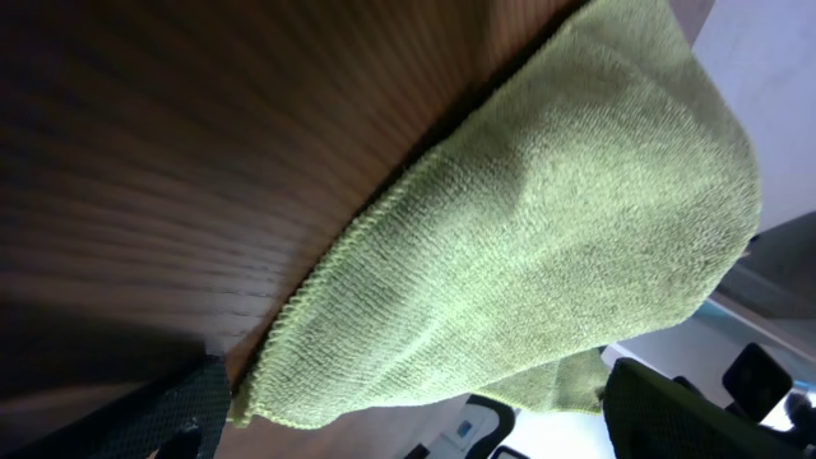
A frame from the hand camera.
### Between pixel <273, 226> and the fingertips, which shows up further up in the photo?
Pixel <273, 226>.

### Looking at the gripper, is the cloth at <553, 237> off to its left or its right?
Right.

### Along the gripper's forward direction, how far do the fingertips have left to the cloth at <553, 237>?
Around 0.056 m.

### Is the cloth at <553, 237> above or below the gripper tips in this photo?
Above.

